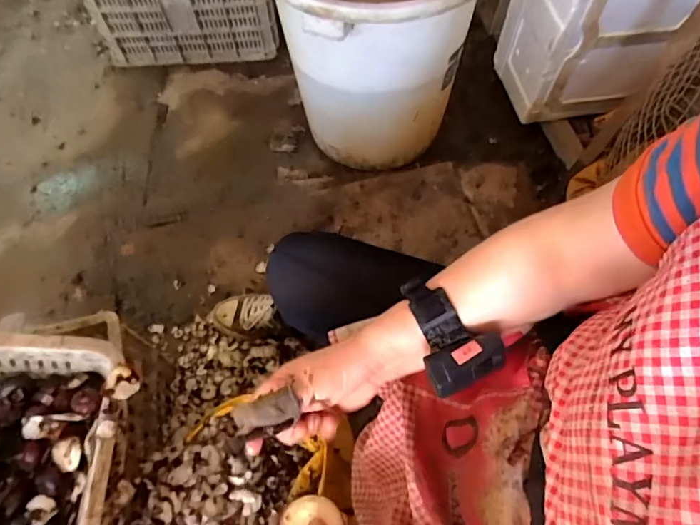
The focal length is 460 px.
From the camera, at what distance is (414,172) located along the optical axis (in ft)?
3.839

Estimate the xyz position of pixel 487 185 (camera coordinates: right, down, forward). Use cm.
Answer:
(34.9, -20.0, 115.4)

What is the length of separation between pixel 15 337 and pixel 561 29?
1046 mm

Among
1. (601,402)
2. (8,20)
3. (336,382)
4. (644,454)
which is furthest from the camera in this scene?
(8,20)

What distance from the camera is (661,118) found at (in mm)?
649

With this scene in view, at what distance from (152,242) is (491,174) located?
2.791ft

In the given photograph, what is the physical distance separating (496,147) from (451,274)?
915 mm

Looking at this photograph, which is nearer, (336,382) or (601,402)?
(601,402)

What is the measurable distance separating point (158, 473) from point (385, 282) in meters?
0.447

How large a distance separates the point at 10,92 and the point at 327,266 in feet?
4.739

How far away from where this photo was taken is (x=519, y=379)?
427 millimetres

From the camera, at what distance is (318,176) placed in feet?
3.966

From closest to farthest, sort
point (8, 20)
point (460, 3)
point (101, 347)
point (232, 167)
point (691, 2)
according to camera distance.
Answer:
point (101, 347), point (460, 3), point (691, 2), point (232, 167), point (8, 20)

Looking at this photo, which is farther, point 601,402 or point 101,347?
point 101,347

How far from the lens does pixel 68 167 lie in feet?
4.169

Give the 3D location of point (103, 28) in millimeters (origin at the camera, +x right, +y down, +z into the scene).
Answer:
(-721, -690, 1324)

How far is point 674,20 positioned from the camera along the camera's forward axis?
0.915 m

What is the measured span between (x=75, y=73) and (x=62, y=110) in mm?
145

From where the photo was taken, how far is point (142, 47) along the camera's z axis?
138.2cm

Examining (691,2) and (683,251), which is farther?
(691,2)

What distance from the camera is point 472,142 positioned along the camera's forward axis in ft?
4.053

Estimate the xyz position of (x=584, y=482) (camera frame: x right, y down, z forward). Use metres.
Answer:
(0.134, 0.124, 0.272)

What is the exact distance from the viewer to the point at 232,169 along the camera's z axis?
3.879 feet
